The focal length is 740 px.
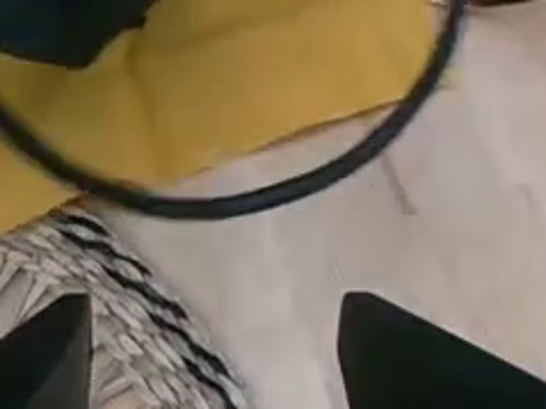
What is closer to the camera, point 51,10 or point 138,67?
point 51,10

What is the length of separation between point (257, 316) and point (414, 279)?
0.06 metres

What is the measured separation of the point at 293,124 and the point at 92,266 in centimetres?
9.4

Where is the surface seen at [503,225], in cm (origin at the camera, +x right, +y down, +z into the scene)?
(7.6, 0.7, 26.8)

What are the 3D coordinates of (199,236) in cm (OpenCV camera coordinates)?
(-2.8, 1.2, 27.7)

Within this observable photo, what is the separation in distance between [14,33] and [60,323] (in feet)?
0.43

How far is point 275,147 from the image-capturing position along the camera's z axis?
288 millimetres

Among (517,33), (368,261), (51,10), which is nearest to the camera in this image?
(51,10)

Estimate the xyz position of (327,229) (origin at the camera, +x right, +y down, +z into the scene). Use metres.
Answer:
(0.018, 0.009, 0.274)

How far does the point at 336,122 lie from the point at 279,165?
2.7cm

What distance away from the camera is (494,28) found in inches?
11.73

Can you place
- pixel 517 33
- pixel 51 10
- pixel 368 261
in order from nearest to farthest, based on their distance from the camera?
pixel 51 10 → pixel 368 261 → pixel 517 33

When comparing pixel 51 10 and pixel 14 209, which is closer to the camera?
pixel 51 10

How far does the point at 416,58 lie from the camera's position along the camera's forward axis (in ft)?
0.97

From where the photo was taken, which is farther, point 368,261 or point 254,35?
point 254,35

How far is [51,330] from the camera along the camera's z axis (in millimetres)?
87

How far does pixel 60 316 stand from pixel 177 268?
7.17 inches

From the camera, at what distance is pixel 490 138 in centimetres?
28.1

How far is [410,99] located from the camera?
0.950 ft

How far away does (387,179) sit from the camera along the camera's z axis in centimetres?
27.9

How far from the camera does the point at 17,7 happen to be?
192 mm

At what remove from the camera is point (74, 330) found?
8.7 cm
